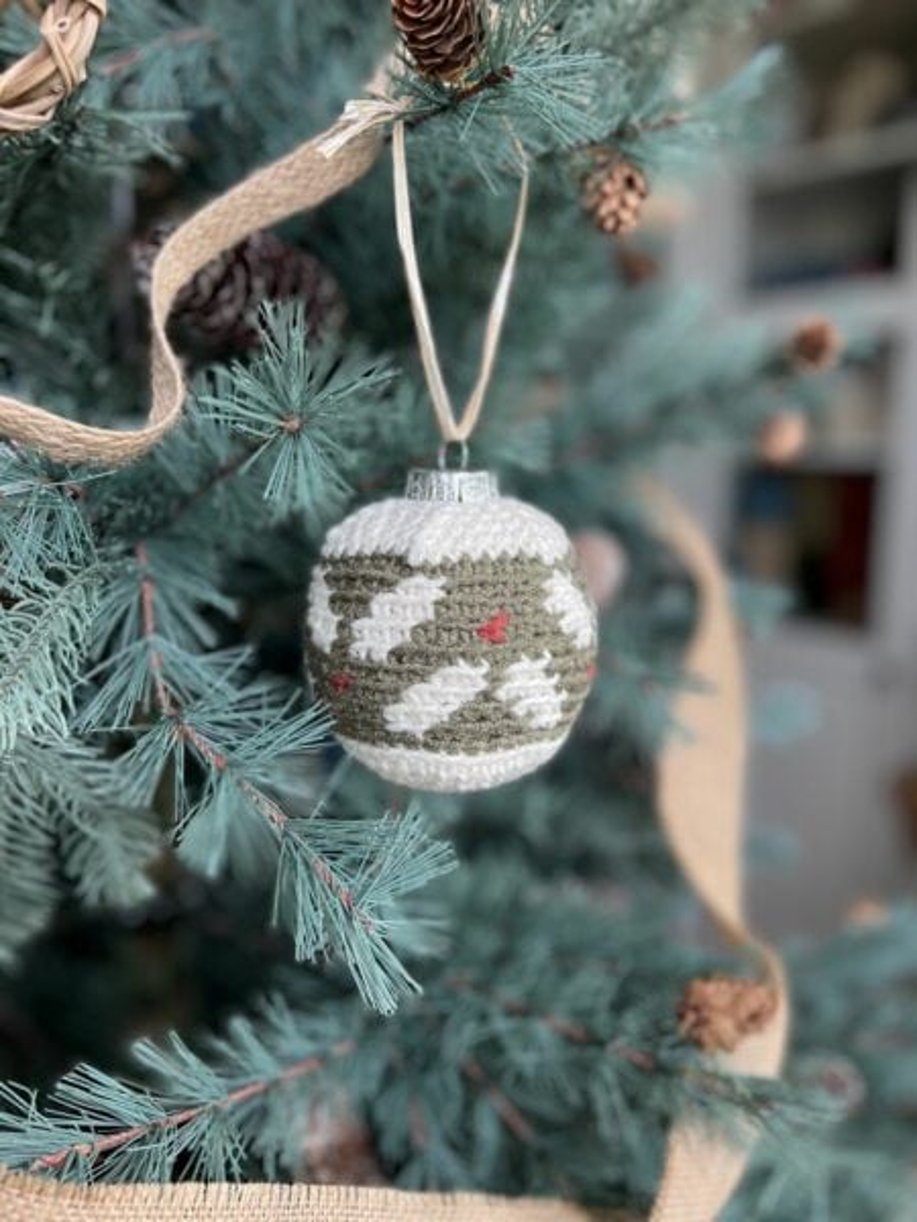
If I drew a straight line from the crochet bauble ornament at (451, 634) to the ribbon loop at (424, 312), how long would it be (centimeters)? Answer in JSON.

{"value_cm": 9.0}

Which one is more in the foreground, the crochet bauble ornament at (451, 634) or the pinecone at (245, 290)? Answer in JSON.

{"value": "crochet bauble ornament"}

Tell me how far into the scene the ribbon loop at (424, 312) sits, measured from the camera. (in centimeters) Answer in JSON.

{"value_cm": 41.8}

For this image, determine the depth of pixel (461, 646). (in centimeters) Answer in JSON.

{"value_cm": 40.2}

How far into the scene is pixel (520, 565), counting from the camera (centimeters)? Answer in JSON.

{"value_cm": 40.9}

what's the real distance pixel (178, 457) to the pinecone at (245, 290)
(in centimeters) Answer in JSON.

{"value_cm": 6.4}

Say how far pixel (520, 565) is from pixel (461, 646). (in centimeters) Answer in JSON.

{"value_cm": 2.8}

